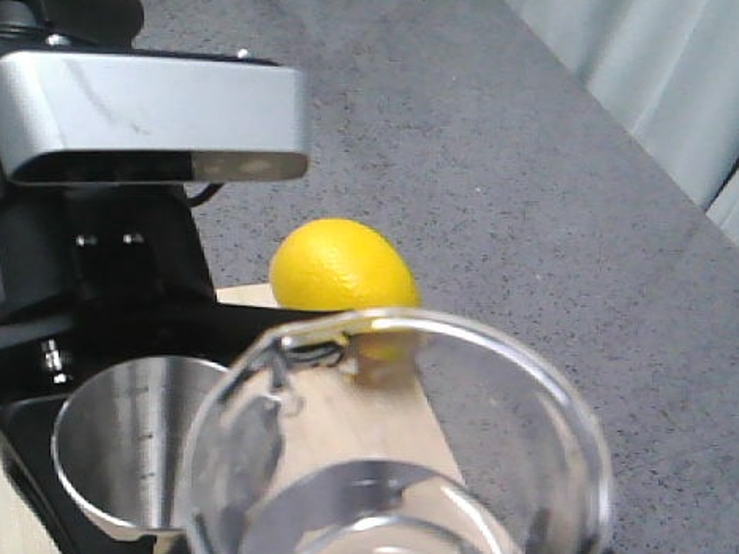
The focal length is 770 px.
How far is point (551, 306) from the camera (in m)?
0.516
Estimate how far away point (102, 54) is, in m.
0.156
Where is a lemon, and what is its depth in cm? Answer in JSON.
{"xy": [334, 263], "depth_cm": 37.2}
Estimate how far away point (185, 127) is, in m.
0.163
